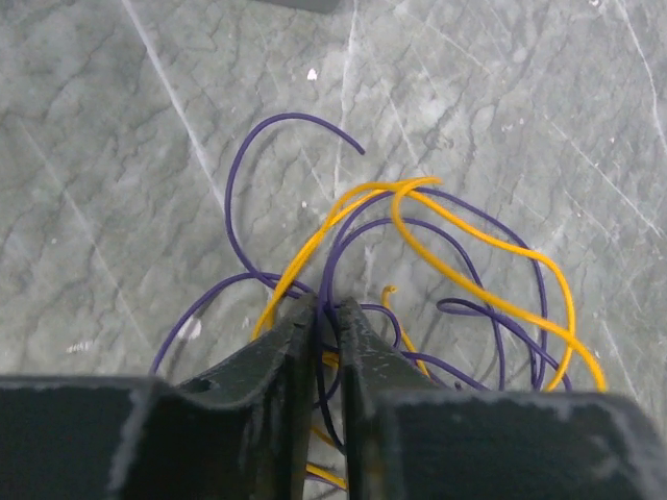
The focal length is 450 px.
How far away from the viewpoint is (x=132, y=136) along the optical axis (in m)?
0.141

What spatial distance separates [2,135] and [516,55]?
197mm

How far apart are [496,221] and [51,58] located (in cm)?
16.6

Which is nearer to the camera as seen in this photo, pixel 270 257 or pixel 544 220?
pixel 270 257

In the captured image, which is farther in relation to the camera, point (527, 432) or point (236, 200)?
point (236, 200)

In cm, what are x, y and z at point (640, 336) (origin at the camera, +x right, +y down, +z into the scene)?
(14.5, 4.1, 20.6)

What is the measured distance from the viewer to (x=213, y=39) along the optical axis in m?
0.153

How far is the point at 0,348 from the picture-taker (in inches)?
4.85

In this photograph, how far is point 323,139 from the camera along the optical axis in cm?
16.2

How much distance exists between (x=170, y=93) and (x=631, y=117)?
21.6 cm

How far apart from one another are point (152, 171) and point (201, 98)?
3.0cm

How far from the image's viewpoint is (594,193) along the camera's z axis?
0.675 feet

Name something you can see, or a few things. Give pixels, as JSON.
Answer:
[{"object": "purple cable", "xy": [229, 198]}, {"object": "yellow cable", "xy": [489, 299]}]

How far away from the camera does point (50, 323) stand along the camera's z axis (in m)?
0.128

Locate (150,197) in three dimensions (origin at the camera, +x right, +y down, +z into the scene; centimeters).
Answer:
(-5.6, -1.6, 14.0)

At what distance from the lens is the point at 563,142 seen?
0.664ft

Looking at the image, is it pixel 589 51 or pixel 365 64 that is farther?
pixel 589 51

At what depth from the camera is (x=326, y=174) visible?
6.35 inches
